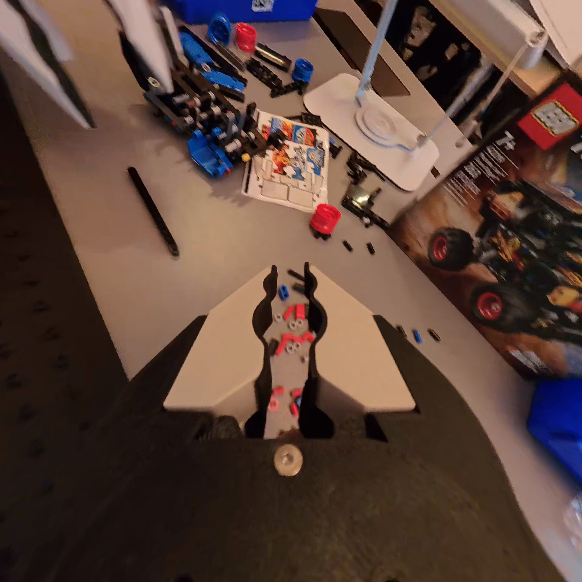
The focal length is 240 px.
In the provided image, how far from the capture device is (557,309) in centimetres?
24.0

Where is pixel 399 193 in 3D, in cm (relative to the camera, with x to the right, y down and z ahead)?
(16.3, -14.7, 36.7)

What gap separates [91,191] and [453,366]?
0.418 meters

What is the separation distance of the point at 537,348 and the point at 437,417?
1.060ft

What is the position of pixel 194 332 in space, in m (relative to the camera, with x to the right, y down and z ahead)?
(-0.034, 0.014, 0.086)

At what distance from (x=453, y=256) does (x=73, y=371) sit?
0.365m

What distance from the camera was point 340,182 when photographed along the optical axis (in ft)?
1.107

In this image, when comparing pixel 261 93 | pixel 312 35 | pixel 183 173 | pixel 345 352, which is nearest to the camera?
pixel 345 352

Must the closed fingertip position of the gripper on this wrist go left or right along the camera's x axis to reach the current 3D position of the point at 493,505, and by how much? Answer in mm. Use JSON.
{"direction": "right", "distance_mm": 38}

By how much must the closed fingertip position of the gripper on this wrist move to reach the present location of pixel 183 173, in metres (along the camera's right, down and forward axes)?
(-0.117, -0.112, 0.113)

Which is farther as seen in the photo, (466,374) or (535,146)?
(466,374)

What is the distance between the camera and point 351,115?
1.300ft

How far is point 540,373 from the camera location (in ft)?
0.952

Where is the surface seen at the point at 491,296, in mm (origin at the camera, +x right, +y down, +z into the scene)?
(228, 7, 278)

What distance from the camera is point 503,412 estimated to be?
281 mm

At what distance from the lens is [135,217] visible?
0.761 ft

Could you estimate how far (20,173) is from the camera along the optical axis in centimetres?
19.9

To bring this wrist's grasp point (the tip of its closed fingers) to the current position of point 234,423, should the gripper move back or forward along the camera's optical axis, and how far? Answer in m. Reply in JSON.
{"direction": "back", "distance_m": 0.094}

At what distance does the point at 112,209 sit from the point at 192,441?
25.0 centimetres

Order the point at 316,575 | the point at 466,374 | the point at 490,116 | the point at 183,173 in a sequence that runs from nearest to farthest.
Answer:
the point at 316,575 < the point at 183,173 < the point at 466,374 < the point at 490,116

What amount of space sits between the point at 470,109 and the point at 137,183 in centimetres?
215.5

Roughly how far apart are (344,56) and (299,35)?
95mm

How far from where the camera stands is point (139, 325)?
0.201 metres

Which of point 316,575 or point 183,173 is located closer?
point 316,575

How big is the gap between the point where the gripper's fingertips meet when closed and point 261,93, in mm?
340

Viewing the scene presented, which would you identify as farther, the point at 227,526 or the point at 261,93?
the point at 261,93

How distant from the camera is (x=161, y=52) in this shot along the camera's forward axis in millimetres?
152
